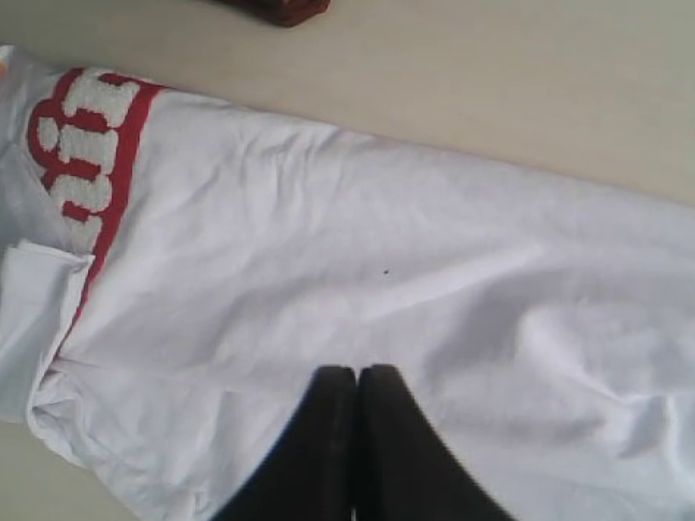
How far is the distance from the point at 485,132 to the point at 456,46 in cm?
5.1

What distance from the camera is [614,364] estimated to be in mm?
296

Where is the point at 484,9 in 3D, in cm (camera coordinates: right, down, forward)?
(6.9, -12.8, 36.1)

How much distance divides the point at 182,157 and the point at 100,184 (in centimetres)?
5.0

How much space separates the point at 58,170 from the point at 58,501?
0.570 ft

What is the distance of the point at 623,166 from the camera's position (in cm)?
32.0

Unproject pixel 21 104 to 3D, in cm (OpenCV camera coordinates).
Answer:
(-20.1, -9.6, 44.6)

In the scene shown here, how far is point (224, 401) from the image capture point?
0.344m

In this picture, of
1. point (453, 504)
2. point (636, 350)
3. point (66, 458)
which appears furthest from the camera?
point (66, 458)

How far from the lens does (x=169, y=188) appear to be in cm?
37.3

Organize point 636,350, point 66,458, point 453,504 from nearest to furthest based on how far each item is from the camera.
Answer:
point 453,504 < point 636,350 < point 66,458

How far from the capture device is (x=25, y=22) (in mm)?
468

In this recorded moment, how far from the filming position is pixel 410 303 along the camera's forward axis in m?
0.328

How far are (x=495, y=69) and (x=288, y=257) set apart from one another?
0.137 metres

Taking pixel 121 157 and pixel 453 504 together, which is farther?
pixel 121 157

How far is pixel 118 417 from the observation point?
1.182ft

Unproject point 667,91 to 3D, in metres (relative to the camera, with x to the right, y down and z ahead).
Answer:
(0.143, -0.076, 0.321)

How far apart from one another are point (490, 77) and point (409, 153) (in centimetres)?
5.6

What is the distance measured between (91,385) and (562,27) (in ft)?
0.952

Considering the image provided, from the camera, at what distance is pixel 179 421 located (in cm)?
34.9

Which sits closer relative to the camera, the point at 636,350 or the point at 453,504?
the point at 453,504

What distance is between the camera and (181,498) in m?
0.344
